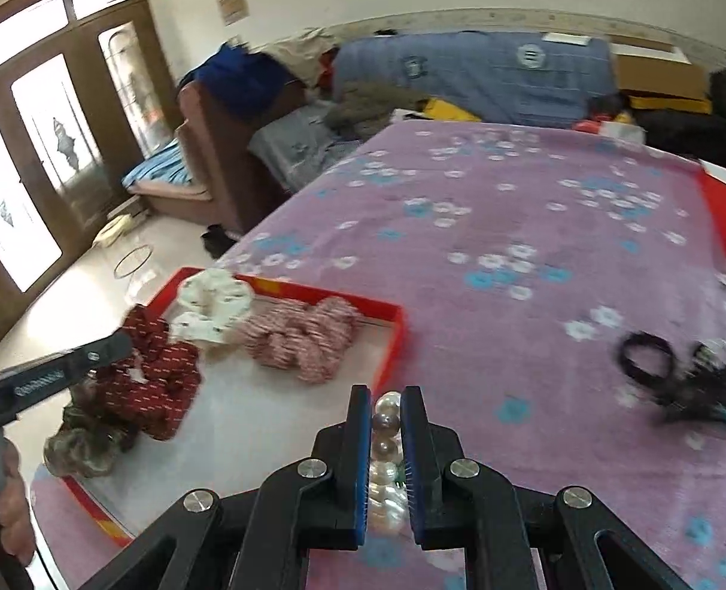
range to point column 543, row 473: 20 cm.
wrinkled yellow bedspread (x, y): Not visible.
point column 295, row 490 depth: 7 cm.
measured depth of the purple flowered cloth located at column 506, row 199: 43 cm.
